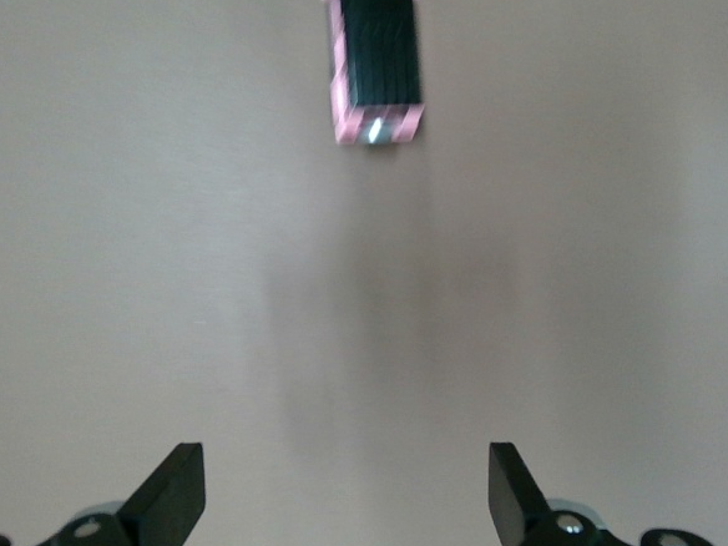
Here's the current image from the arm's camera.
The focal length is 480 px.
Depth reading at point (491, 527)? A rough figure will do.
34 cm
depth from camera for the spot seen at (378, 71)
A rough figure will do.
27 cm
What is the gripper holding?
Nothing.
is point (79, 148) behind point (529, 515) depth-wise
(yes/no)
Yes
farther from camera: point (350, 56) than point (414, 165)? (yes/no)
No
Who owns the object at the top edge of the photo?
The photo doesn't show who owns it, so I can't tell.
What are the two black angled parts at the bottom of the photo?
They are the fingers of the gripper.
